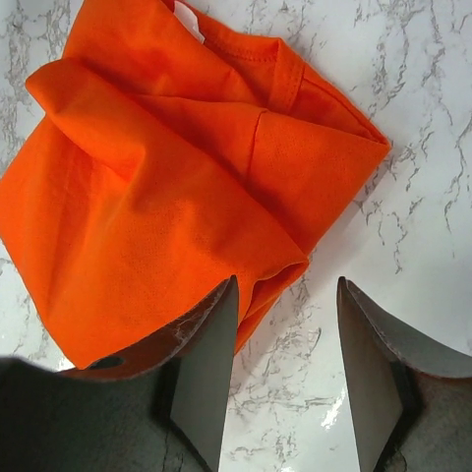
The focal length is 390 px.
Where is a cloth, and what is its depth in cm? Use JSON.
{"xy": [185, 164], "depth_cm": 19.0}
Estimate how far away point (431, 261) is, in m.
0.195
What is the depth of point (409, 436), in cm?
6.2
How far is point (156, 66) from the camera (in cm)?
22.1
